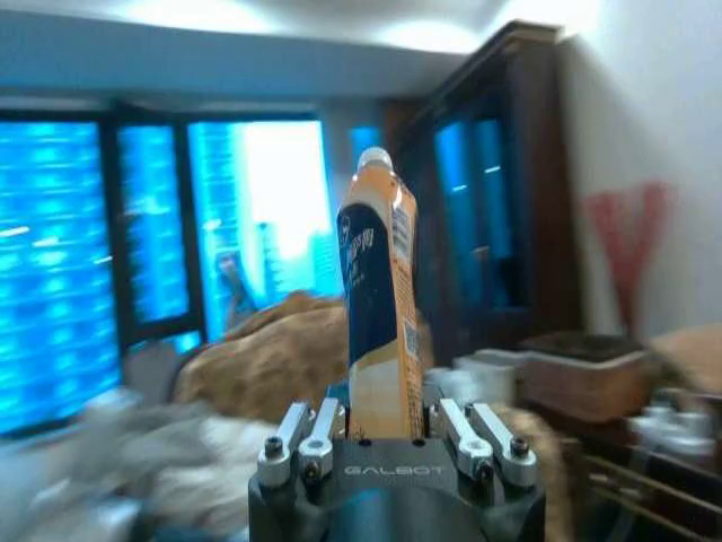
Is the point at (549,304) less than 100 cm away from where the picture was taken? No.
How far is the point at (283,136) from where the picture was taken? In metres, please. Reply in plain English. Looking through the camera, the point at (283,136) is about 3.588 m away.
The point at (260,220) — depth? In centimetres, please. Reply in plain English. The point at (260,220) lies at roughly 352.4 cm from the camera.
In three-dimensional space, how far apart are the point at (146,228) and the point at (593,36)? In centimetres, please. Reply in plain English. The actual distance between the point at (146,228) and the point at (593,36) is close to 354.0 cm.
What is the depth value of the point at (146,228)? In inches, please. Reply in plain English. The depth of the point at (146,228) is 128.0 in.
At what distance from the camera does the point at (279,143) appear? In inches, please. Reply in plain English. Along the camera's viewing axis, the point at (279,143) is 140.7 in out.
